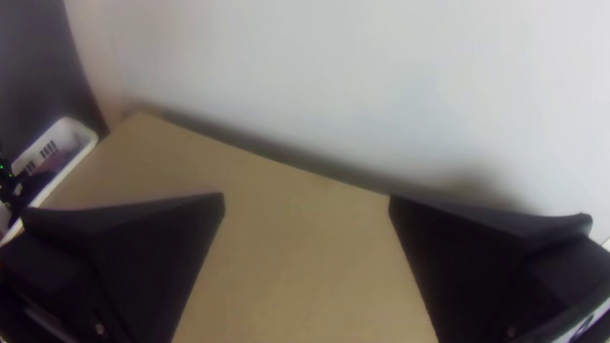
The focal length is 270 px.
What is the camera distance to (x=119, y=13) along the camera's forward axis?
65.0 centimetres

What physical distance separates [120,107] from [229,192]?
1045 mm

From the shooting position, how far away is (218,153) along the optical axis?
573mm

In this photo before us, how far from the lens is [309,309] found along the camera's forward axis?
13.93 inches

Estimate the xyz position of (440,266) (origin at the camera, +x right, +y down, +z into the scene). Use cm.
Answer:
(4.1, 3.0, 7.2)

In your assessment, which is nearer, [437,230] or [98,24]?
[437,230]

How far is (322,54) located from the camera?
48.1cm

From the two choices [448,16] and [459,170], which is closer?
[448,16]

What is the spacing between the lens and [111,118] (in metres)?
1.28

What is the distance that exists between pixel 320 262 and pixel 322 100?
329 millimetres

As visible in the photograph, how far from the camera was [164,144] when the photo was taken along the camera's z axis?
1.964 ft

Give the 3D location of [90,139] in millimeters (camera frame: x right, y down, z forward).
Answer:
(-614, -64, 597)

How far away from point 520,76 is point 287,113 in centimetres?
50.3

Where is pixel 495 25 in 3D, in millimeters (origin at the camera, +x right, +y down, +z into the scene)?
(302, -216, 302)

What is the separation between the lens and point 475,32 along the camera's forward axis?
1.070 ft

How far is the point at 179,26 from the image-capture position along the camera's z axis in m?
0.58

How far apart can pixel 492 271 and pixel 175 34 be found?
0.79 metres

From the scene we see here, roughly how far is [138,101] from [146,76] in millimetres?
205

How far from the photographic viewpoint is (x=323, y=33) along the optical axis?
0.45m

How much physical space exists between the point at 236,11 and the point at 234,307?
0.55 meters

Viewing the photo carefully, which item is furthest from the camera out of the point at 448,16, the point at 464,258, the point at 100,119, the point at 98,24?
the point at 100,119

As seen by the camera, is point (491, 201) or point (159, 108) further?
point (159, 108)

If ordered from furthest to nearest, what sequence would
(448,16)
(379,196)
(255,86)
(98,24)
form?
(98,24)
(255,86)
(379,196)
(448,16)
